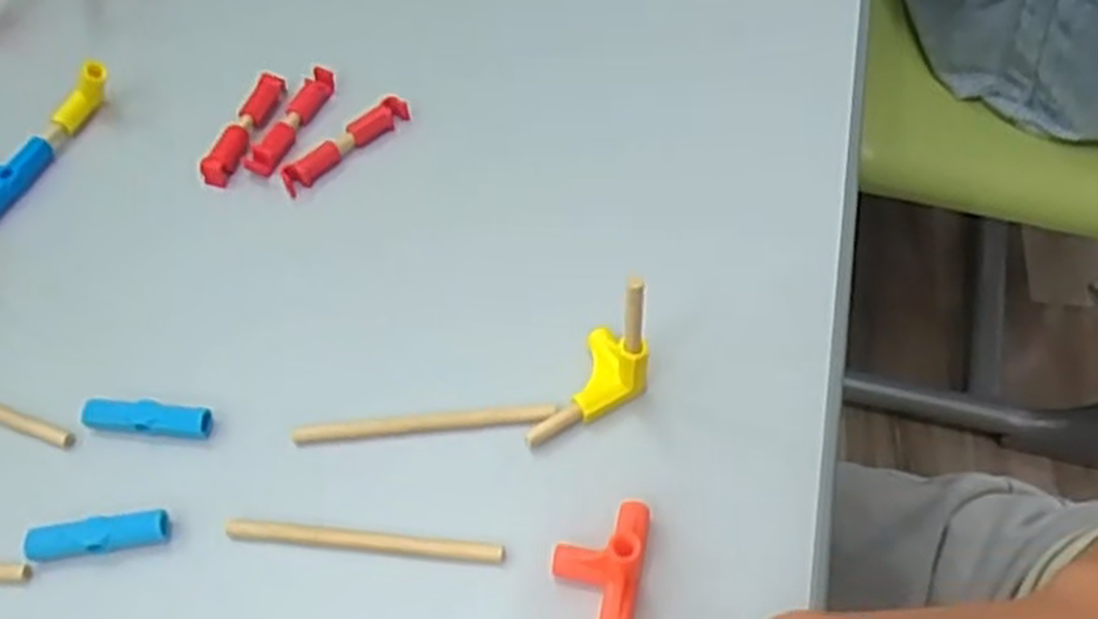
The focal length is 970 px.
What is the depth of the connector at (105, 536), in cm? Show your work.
Edge pixels: (22, 546), (170, 524)
Actual size ~ 4.7 cm
Apparent size = sqrt((170 - 22)**2 + (546 - 524)**2) = 150 px
Distance = focal length * actual size / apparent size = 970 * 4.7 / 150 = 30.4 cm
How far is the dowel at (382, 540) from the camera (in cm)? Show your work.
Edge pixels: (224, 527), (506, 554)
Actual size ~ 8.7 cm
Apparent size = sqrt((506 - 224)**2 + (554 - 527)**2) = 283 px
Distance = focal length * actual size / apparent size = 970 * 8.7 / 283 = 29.8 cm
